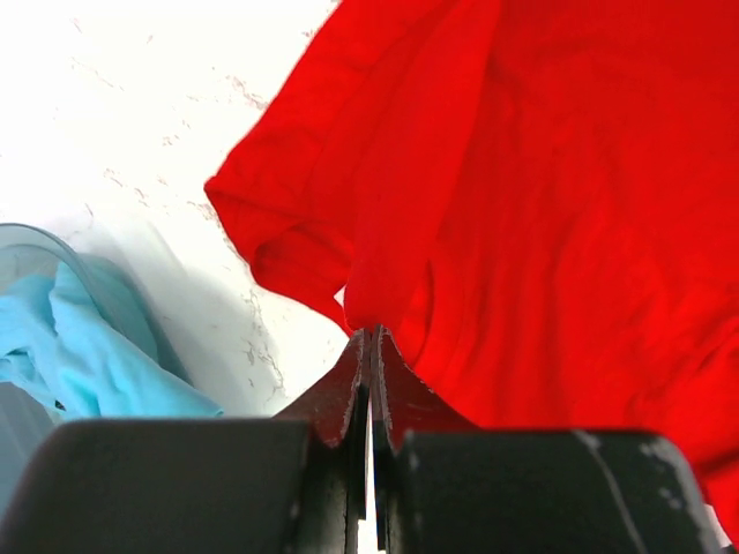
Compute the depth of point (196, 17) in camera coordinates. 34.6 centimeters.
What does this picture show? A dark two-fingered gripper is at a large piece of bright red fabric on a white, marble-like surface, with a clear container holding light blue fabric at the left.
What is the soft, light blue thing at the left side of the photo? A piece of cloth
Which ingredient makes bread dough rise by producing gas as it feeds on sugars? Yeast
